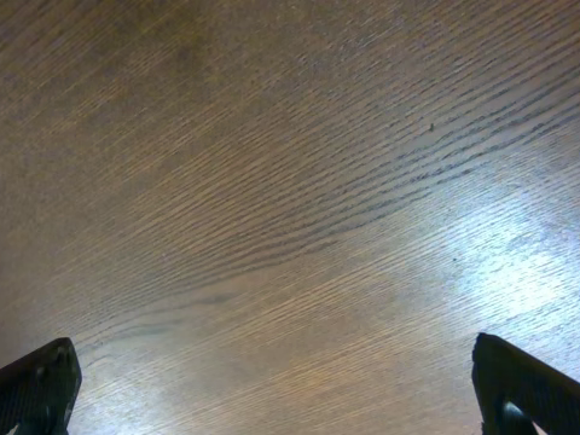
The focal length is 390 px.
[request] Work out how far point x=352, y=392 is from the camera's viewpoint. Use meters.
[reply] 0.275
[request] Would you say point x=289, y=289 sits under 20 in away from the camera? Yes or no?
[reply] Yes
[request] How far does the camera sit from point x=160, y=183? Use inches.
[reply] 8.6
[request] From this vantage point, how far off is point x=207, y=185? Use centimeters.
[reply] 21.9
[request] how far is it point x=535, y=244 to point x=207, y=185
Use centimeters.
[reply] 18.9
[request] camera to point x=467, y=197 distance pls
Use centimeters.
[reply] 22.0
